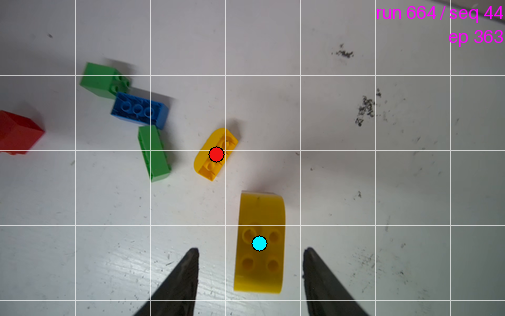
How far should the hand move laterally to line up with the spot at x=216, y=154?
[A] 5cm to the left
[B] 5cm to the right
A
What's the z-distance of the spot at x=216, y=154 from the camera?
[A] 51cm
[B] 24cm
B
